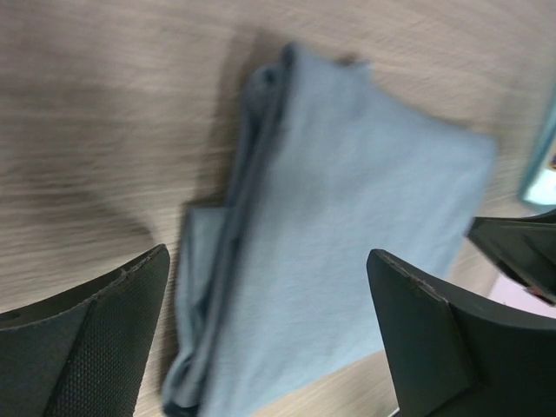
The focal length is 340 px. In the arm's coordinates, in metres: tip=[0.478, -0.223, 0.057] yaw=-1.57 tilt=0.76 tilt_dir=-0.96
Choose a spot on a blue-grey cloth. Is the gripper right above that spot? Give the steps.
Blue-grey cloth: at (344, 173)
Where the gripper would land: (249, 236)
Offset right in the image ~ 0.058 m
Offset up in the image ~ 0.019 m
Image right, in the arm's axes = (cos(yaw), sin(yaw)) = (cos(-1.57), sin(-1.57)) = (0.001, -1.000)
Image up, in the arm's axes = (-sin(yaw), cos(yaw)) = (1.000, 0.001)
Move = offset right * image right + offset up * image up = 0.058 * (0.001, -1.000) + 0.019 * (1.000, 0.001) = (0.019, -0.058) m
New position = tip + move = (0.478, -0.223) + (0.019, -0.058) = (0.497, -0.281) m
Distance to move = sqrt(0.019**2 + (-0.058)**2) = 0.061 m
Lined up (within 0.02 m)? 0.061 >= 0.02, so no
